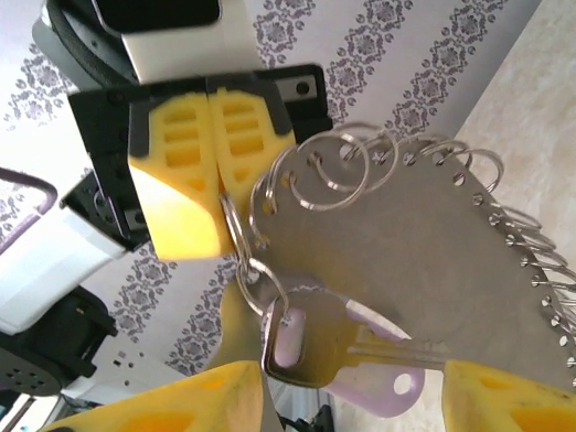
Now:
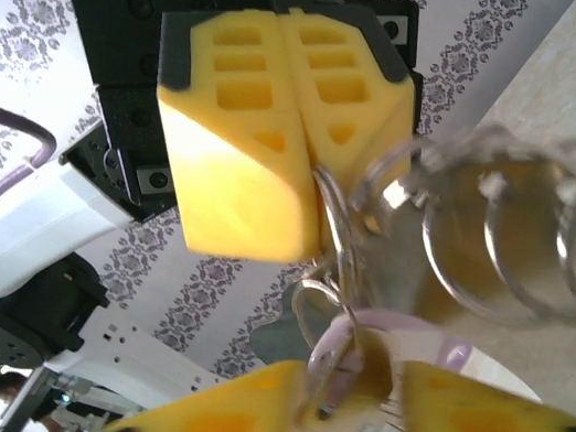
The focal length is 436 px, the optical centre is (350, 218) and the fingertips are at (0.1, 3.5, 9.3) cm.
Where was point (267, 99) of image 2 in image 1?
[197, 157]
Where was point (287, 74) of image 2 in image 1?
[211, 138]
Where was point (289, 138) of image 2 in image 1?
[208, 181]
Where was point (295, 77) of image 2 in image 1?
[215, 140]
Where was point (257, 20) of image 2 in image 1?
[194, 101]
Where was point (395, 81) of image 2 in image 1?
[281, 134]
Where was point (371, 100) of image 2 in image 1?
[263, 150]
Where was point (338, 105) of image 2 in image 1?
[241, 156]
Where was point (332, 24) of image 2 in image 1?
[245, 97]
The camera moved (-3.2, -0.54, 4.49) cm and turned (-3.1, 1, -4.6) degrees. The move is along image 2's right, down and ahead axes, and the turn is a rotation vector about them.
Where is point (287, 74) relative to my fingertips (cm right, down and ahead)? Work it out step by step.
Match in image 1: (211, 138)
Lens distortion: small
With the camera's turn undone = (211, 138) rotated by (3.1, -1, 4.6) degrees = (209, 101)
Parallax in x = 209 - 287 = -78 px
Pixels from centre = 209 - 350 = -141 px
Depth = (focal length * move right - pixels from centre * move ahead) / parallax = (436 * (-3.2) - (-141) * 4.49) / (-78) = (-1395.2 - (-633.09)) / (-78) = -762.11 / (-78) = 9.8 cm
Right of the camera = (x - centre x) * depth / focal length = (287 - 350) * 9.8 / 436 = -1.4 cm
Down from the camera = (y - centre y) * depth / focal length = (74 - 218) * 9.8 / 436 = -3.2 cm
From the fingertips = (right, down, depth) - fingertips = (-1.4, -3.2, 9.8) - (0.1, 3.5, 9.3) = (-1.5, -6.7, 0.5) cm
Between the fingers? no
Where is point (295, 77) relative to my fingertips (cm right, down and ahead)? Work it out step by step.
Match in image 1: (215, 140)
Lens distortion: small
With the camera's turn undone = (215, 140) rotated by (3.1, -1, 4.6) degrees = (213, 104)
Parallax in x = 213 - 295 = -82 px
Pixels from centre = 213 - 350 = -137 px
Depth = (focal length * move right - pixels from centre * move ahead) / parallax = (436 * (-3.2) - (-137) * 4.49) / (-82) = (-1395.2 - (-615.13)) / (-82) = -780.07 / (-82) = 9.5 cm
Right of the camera = (x - centre x) * depth / focal length = (295 - 350) * 9.5 / 436 = -1.2 cm
Down from the camera = (y - centre y) * depth / focal length = (77 - 218) * 9.5 / 436 = -3.1 cm
From the fingertips = (right, down, depth) - fingertips = (-1.2, -3.1, 9.5) - (0.1, 3.5, 9.3) = (-1.3, -6.6, 0.2) cm
Between the fingers? no
